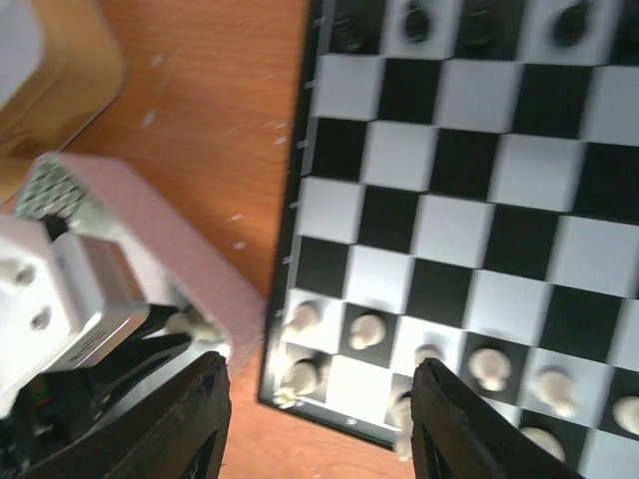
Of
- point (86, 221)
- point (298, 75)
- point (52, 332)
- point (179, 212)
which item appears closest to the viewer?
point (52, 332)

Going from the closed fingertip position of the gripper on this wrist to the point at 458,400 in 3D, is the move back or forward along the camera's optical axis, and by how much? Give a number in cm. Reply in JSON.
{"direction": "back", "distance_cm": 2.8}

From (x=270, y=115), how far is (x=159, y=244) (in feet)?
0.328

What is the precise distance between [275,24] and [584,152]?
0.177 m

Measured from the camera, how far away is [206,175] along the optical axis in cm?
25.4

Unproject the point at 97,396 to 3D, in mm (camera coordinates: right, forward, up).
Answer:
(-102, 178, -73)

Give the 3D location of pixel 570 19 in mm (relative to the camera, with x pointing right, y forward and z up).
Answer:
(107, 164, 93)

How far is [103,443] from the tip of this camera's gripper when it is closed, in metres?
0.053

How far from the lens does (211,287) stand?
22.2 cm

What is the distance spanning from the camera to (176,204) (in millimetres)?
264

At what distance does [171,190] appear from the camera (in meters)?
0.264

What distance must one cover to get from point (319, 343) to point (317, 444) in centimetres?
7.6

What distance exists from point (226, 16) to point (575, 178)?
21.4 cm

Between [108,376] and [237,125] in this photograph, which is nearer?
[108,376]

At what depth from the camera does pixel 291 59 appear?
227 mm

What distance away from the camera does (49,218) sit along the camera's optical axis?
6.00 inches

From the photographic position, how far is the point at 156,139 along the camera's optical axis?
264 millimetres

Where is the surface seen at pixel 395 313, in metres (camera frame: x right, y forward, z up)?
(0.040, 0.204, -0.040)

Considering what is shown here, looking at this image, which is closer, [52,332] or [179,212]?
[52,332]

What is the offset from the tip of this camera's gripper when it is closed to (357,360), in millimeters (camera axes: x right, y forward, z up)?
(20, 118, -35)

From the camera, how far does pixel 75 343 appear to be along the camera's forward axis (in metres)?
0.141

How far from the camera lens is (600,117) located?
0.166 meters

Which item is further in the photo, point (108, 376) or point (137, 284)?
point (108, 376)

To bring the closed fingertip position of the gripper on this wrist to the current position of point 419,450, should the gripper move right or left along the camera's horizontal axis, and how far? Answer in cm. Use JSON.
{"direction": "right", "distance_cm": 2.1}

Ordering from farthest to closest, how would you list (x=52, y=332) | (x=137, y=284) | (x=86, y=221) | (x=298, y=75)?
(x=86, y=221), (x=298, y=75), (x=137, y=284), (x=52, y=332)

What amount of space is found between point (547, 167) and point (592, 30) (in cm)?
5.9

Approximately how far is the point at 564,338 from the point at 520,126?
100 mm
